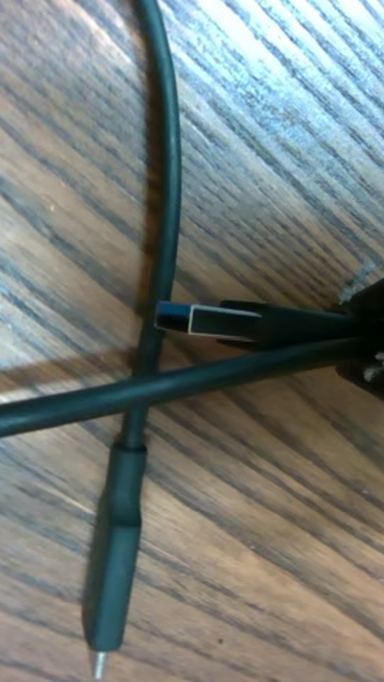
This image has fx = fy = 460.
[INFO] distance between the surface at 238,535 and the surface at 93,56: 95 millimetres
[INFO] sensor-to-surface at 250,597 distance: 98 millimetres
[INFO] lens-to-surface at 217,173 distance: 86 millimetres
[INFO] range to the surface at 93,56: 79 millimetres
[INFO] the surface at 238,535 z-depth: 95 millimetres
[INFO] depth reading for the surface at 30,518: 86 millimetres
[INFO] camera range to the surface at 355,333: 89 millimetres
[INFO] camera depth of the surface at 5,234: 79 millimetres
